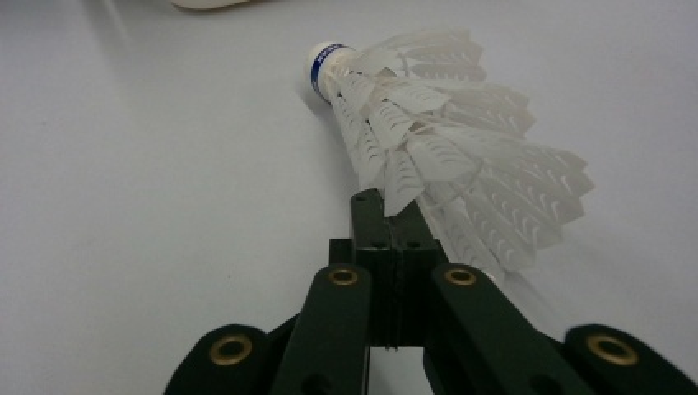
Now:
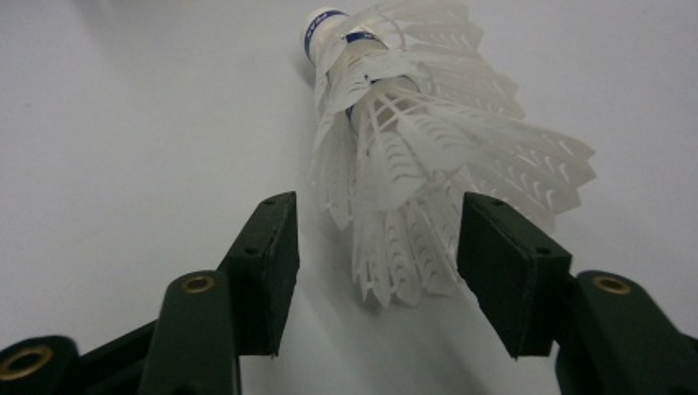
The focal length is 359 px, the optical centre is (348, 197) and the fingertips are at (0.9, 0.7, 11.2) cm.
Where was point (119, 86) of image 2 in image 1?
[130, 108]
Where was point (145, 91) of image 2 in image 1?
[154, 114]
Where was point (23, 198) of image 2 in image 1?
[28, 207]
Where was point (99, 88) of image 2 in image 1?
[111, 109]
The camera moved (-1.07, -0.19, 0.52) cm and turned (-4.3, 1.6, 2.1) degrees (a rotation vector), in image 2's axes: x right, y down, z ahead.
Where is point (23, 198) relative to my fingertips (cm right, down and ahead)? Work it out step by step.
In image 1: (28, 207)
Lens distortion: small, but the parallax is too slight for a reliable depth
Estimated depth ~ 12.7 cm
Right of the camera = (x - centre x) * depth / focal length = (23 - 348) * 12.7 / 359 = -11.5 cm
Down from the camera = (y - centre y) * depth / focal length = (198 - 197) * 12.7 / 359 = 0.0 cm
From the fingertips = (right, down, depth) - fingertips = (-11.5, 0.0, 12.7) - (0.9, 0.7, 11.2) = (-12.4, -0.7, 1.5) cm
Would the fingertips close on that exact spot? no
